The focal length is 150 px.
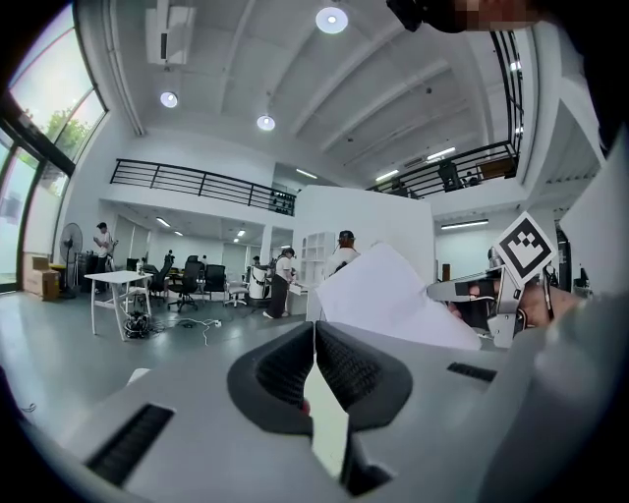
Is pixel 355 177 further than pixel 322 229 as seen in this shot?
Yes

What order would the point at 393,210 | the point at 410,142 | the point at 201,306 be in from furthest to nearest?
the point at 410,142
the point at 201,306
the point at 393,210

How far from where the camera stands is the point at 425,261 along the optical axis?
1870 millimetres

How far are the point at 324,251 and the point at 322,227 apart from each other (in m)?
0.89

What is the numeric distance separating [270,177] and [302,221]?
2377mm

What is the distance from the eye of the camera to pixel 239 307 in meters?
3.47

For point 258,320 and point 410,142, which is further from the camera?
point 410,142

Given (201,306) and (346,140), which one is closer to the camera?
(201,306)

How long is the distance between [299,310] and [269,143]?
6.39 metres

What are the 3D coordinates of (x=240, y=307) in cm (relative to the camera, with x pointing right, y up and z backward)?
(-199.7, -153.0, -355.9)

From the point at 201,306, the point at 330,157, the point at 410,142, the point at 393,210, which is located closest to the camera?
the point at 393,210

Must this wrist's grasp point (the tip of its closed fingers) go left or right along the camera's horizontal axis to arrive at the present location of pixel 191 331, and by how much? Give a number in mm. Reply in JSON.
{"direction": "left", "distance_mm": 2021}

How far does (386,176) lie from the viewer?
25.467 feet

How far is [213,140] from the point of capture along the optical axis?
4.09m

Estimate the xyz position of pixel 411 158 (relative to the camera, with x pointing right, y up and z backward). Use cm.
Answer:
(502.2, 478.5, -631.2)

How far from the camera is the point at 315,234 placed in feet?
12.17

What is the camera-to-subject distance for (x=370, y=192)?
9.219ft

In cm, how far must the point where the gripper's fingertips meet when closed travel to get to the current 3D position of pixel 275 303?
353.5

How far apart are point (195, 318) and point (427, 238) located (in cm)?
430.6

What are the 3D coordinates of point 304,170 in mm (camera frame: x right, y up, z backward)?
(-521, 3610, -6297)

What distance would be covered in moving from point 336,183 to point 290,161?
103.53 inches

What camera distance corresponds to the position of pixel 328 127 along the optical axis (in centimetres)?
553.7

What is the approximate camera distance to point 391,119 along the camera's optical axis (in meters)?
4.60

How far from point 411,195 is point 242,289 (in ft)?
18.97

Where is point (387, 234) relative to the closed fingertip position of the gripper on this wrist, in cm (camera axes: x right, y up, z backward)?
(124.0, 31.7, -231.1)

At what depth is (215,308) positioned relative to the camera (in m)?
3.09

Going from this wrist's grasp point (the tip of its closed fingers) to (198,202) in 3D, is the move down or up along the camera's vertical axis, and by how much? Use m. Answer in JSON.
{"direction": "up", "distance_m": 1.475}
